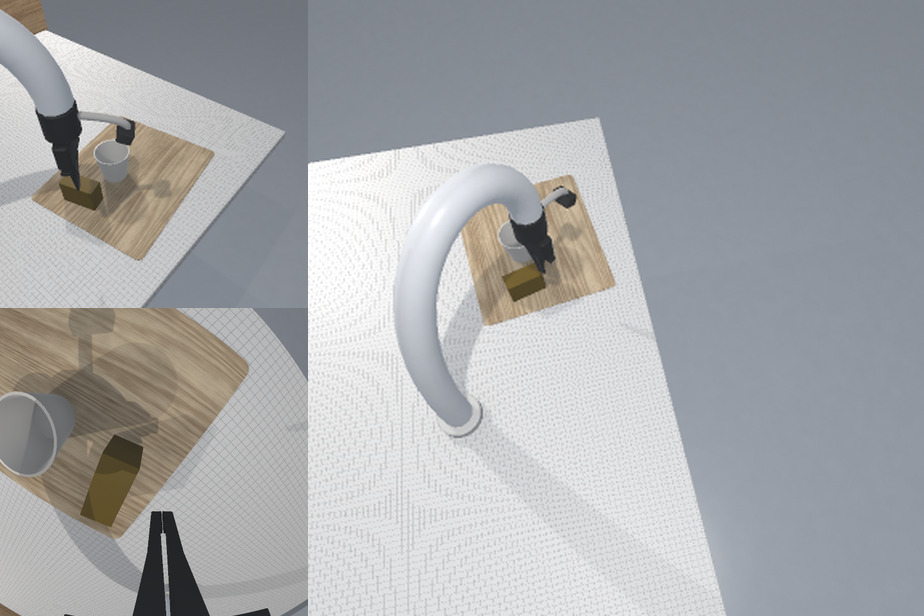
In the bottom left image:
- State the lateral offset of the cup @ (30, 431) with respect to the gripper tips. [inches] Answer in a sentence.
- The lateral offset of the cup @ (30, 431) from the gripper fingertips is 6.2 inches to the left.
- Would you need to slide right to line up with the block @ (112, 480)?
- No.
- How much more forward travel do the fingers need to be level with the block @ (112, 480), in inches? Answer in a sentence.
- The forward distance from the fingertips along the gripper's pointing direction to the block @ (112, 480) is 1.9 inches.
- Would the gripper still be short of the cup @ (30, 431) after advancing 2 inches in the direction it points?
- Yes.
